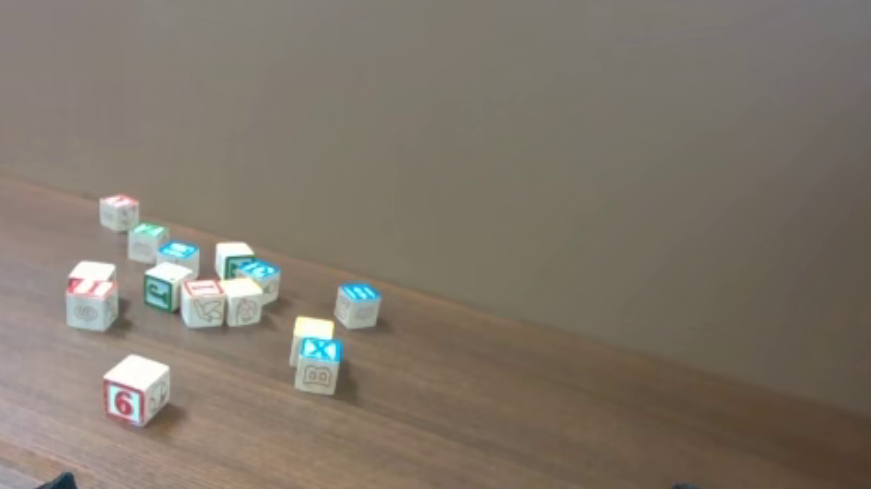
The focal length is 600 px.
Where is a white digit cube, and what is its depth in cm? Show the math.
Location: (322, 351)
Endpoints: (315, 391), (322, 340)
Apparent size = sqrt((322 - 315)^2 + (391 - 340)^2) = 51 px
Physical size ≈ 3.8 cm
Depth = focal length * physical size / apparent size = 600 * 3.8 / 51 = 44.7 cm
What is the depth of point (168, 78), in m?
0.65
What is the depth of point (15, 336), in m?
0.44
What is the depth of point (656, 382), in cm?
55.2
